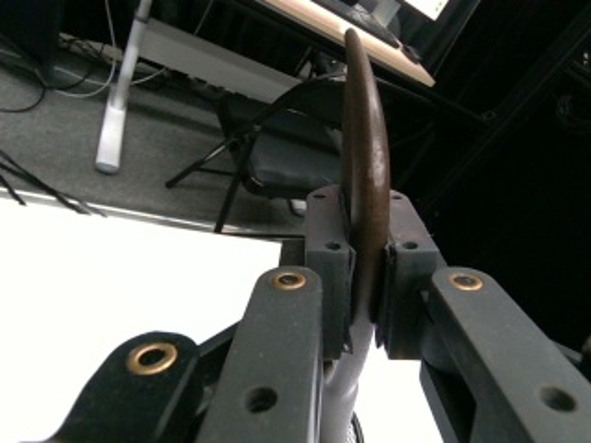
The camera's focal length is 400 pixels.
Question: Which lies at the greater depth: the long dark brown utensil at (x=366, y=155) or the point at (x=37, y=233)?
Answer: point at (x=37, y=233)

Question: How far back from the lens is the point at (x=174, y=246), in inches?
Answer: 18

Question: Tell me the distance between the camera and the point at (x=36, y=268). Give it in inches.
Answer: 14

Question: Could you estimate how far the point at (x=109, y=50) is from the camera, in inches?
Answer: 66

Question: Give the depth of the point at (x=26, y=58) relative to the camera. Give it in inches.
Answer: 56

